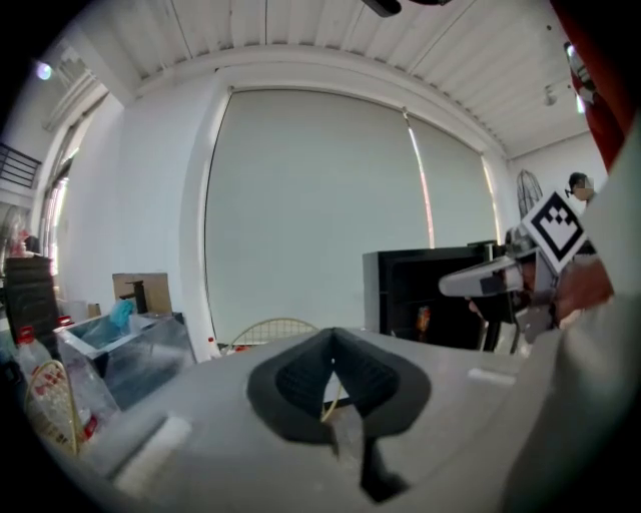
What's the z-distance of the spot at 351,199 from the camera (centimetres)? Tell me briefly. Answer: From the viewpoint of this photo, the spot at 351,199 is 94.8cm away.
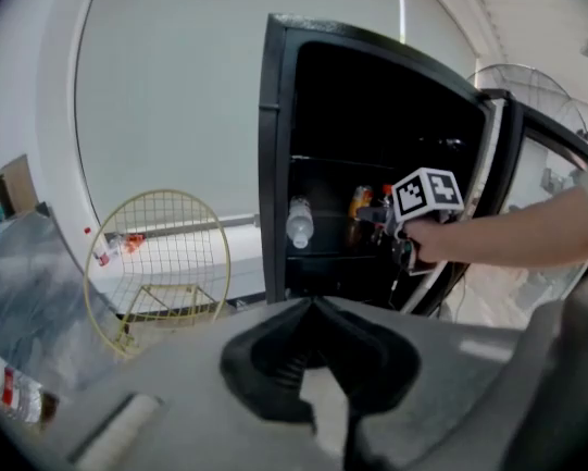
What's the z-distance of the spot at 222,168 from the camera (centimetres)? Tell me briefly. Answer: From the viewpoint of this photo, the spot at 222,168 is 62.7cm away.
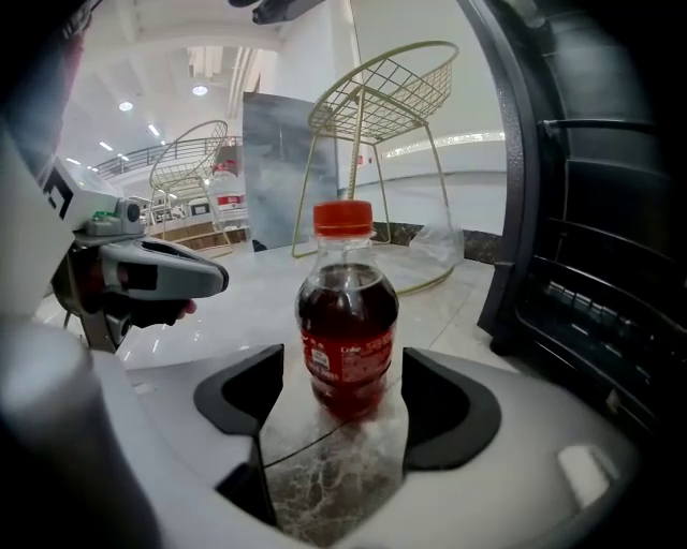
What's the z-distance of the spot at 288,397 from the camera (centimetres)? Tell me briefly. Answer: From the viewpoint of this photo, the spot at 288,397 is 12.3cm away.
